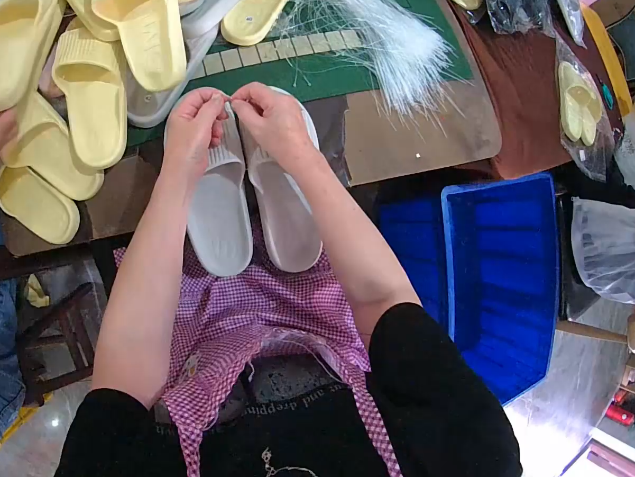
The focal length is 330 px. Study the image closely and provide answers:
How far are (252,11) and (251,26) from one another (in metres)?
0.031

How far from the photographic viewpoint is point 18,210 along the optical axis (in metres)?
0.362

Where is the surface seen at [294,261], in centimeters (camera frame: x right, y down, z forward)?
(-3.4, 3.4, 47.5)

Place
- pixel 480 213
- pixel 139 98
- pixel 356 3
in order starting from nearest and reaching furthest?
pixel 139 98 → pixel 356 3 → pixel 480 213

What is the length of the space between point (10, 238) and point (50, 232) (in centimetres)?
10.6

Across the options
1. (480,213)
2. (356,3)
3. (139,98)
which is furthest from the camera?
(480,213)

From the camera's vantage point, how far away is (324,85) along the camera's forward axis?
48.2 centimetres

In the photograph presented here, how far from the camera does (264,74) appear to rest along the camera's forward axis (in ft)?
1.565

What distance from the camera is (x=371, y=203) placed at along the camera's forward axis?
1102 mm

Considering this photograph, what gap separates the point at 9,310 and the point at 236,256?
50.1 cm

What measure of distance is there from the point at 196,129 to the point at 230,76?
7.65 inches

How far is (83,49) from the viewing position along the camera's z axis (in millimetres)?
298

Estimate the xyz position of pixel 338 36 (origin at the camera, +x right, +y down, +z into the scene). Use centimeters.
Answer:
(5.5, -34.6, 48.7)

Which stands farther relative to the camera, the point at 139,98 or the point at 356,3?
the point at 356,3

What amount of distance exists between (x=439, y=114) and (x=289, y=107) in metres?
0.318

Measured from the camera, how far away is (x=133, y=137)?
1.381 ft

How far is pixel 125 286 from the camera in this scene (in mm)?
281

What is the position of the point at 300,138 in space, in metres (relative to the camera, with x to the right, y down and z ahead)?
(-0.017, -0.114, 0.359)

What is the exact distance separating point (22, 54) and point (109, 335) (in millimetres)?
347

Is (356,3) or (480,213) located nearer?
(356,3)

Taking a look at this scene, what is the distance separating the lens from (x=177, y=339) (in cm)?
43.8

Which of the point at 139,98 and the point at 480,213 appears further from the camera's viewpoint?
the point at 480,213

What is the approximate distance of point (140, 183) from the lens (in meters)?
0.437
